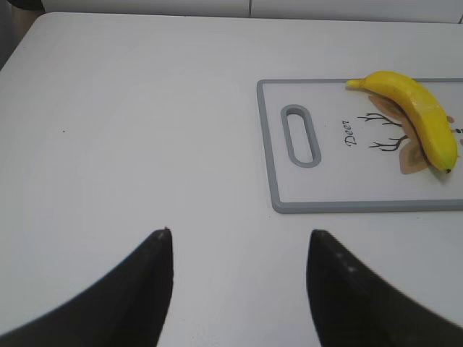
**How far does the banana sit to either side of the jaws? Answer in mm.**
Right: 238 mm.

**How far forward is the banana, measured from the fingertips along where the gripper points? Answer in mm.**
Approx. 347 mm.

